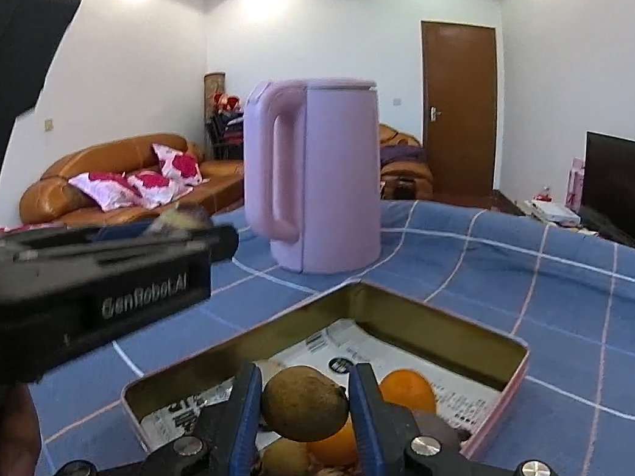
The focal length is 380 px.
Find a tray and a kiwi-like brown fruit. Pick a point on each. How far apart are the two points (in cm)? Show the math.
Tray: pixel (488, 356), depth ≈ 22.4 cm
Kiwi-like brown fruit: pixel (302, 403), depth ≈ 10.8 cm
Difference in the image plane ≈ 12.5 cm
Depth difference = 22.4 - 10.8 = 11.6 cm
Straight-line distance = sqrt(difference in the image plane^2 + depth difference^2) = sqrt(12.5^2 + 11.6^2) = 17.1 cm
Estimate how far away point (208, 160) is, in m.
4.127
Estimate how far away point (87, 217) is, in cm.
189.0
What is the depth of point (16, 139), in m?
1.883
